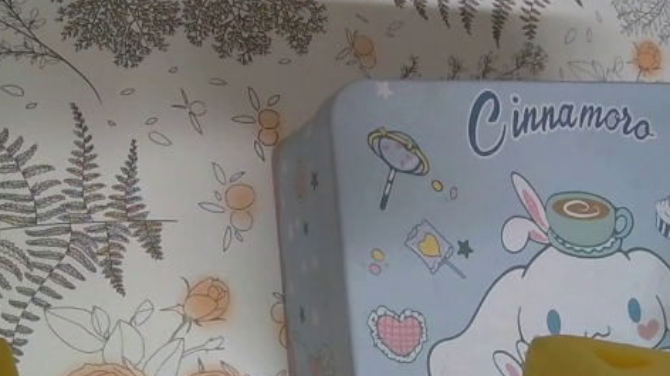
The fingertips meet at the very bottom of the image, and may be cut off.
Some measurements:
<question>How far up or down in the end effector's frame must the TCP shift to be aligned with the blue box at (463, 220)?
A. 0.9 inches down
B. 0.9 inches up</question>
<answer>A</answer>
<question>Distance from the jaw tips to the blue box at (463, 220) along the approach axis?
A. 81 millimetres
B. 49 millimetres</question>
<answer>A</answer>
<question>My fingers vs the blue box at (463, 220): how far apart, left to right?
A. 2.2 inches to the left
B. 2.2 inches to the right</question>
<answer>B</answer>
